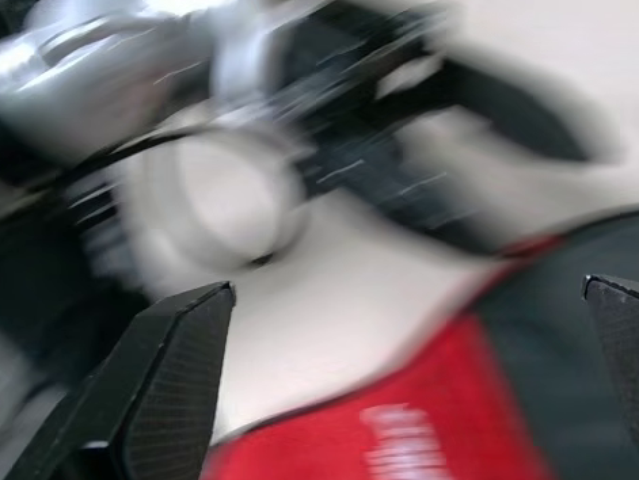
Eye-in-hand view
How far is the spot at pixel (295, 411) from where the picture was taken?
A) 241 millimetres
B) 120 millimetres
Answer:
A) 241 millimetres
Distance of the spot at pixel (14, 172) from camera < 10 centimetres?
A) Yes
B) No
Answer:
B) No
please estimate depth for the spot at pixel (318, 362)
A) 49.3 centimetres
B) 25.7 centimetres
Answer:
B) 25.7 centimetres
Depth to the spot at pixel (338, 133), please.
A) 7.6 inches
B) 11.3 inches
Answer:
A) 7.6 inches
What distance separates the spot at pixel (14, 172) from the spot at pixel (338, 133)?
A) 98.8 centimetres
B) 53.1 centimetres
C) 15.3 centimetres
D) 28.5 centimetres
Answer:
C) 15.3 centimetres
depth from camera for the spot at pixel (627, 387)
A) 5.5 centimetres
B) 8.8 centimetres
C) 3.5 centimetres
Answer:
B) 8.8 centimetres
